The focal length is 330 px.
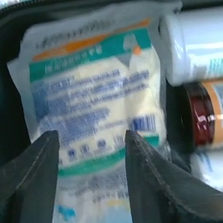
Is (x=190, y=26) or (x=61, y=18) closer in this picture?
(x=61, y=18)

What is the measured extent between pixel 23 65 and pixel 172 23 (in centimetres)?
8.8

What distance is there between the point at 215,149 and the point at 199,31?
0.076 m

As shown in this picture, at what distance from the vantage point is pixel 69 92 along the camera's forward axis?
0.661 ft

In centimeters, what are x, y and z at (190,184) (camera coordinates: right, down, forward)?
(2.0, 1.9, 8.7)

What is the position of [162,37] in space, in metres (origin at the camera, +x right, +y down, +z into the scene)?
(0.032, -0.047, 0.208)

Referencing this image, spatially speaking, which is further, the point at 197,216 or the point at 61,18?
the point at 61,18

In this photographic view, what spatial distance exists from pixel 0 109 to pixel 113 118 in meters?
0.072

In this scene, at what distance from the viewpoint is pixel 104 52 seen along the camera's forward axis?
202 mm

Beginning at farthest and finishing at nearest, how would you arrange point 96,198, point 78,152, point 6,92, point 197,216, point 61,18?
point 96,198, point 78,152, point 6,92, point 61,18, point 197,216

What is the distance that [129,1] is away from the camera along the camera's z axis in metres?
0.159

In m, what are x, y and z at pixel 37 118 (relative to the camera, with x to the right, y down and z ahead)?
(-0.043, 0.004, 0.192)

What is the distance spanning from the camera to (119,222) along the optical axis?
0.240 meters

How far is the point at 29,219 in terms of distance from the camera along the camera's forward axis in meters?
0.080

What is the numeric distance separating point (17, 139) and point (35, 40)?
62 millimetres

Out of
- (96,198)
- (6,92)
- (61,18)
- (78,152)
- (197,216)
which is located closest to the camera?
(197,216)

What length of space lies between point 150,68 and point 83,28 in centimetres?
5.6

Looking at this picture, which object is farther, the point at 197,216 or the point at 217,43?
the point at 217,43

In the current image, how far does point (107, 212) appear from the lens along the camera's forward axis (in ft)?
0.778

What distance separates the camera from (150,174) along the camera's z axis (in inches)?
3.65

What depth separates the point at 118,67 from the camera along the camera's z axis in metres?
0.210

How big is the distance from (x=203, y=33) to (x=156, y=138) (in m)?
0.075

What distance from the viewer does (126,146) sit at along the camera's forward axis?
133 millimetres
